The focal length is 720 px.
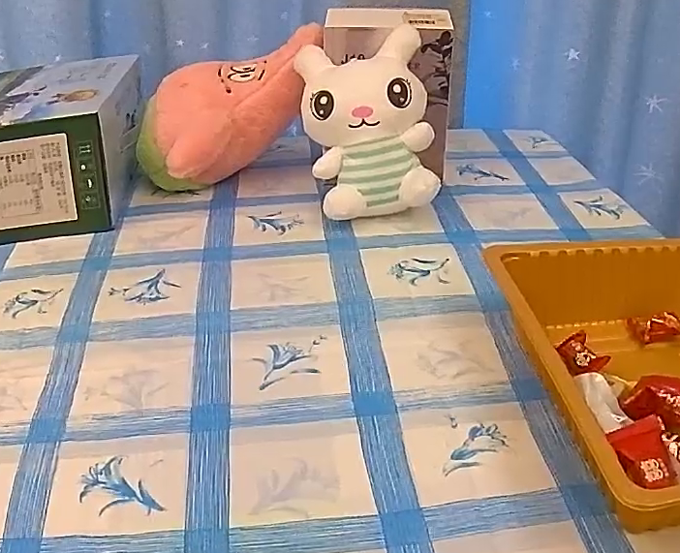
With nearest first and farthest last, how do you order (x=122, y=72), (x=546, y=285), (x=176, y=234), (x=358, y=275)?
(x=546, y=285) → (x=358, y=275) → (x=176, y=234) → (x=122, y=72)

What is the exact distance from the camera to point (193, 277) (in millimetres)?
646

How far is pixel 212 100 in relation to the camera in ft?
2.50

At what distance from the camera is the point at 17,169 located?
68.2 centimetres

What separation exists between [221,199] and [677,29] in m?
0.64

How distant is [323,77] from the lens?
0.71 metres

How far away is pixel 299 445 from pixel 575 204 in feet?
1.50

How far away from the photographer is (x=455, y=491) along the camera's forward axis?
429mm

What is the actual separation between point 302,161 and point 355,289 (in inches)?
11.85

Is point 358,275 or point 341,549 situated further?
point 358,275

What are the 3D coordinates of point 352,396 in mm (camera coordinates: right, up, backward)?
(8, -84, -508)

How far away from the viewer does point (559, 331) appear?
57.0 centimetres

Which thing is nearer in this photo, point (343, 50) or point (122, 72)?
point (343, 50)

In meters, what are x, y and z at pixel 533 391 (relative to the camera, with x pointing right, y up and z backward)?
(0.140, -0.083, -0.509)

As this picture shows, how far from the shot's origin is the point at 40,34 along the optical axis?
98.0 cm

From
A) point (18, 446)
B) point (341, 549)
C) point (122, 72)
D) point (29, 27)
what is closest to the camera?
point (341, 549)

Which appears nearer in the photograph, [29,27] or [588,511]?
[588,511]

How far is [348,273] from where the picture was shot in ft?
2.12

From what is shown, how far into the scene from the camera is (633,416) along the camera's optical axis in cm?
46.7

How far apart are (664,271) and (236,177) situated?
0.49 meters

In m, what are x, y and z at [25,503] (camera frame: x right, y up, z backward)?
(-0.210, -0.137, -0.424)

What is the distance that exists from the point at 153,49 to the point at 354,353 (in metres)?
0.68

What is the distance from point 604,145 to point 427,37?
389mm
